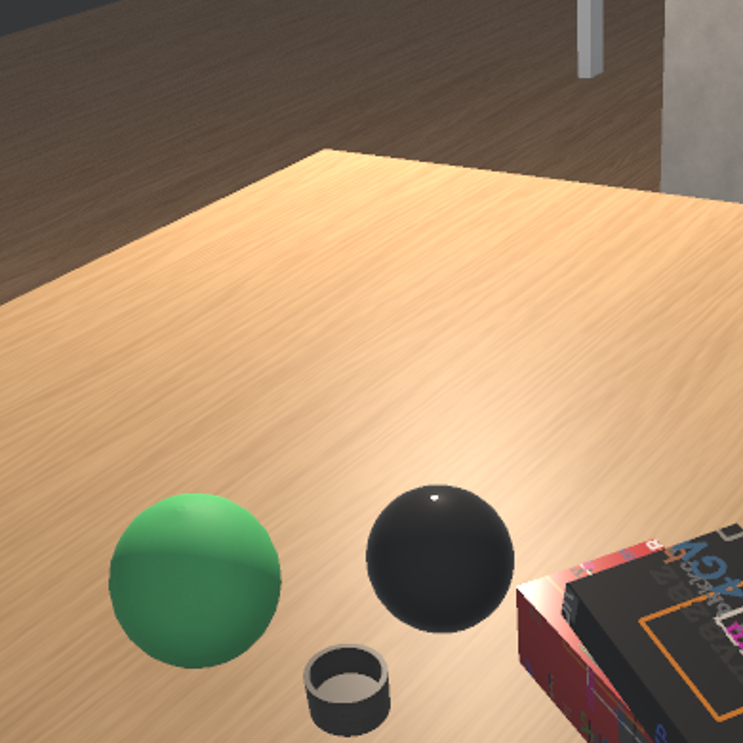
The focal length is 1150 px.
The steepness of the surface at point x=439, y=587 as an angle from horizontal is 75 deg.
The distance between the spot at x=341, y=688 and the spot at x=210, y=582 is 2.5 in.
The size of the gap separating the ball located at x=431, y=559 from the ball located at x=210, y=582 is 1.3 in.
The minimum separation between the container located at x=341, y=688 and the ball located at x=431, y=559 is 0.7 in.
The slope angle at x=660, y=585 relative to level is 13 deg.
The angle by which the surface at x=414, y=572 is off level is 65 deg.
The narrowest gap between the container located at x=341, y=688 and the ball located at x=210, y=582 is 0.9 in.
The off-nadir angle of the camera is 62 deg.
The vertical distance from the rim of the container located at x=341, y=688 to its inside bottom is 0.5 in.
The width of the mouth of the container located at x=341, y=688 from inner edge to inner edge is 1.0 in.
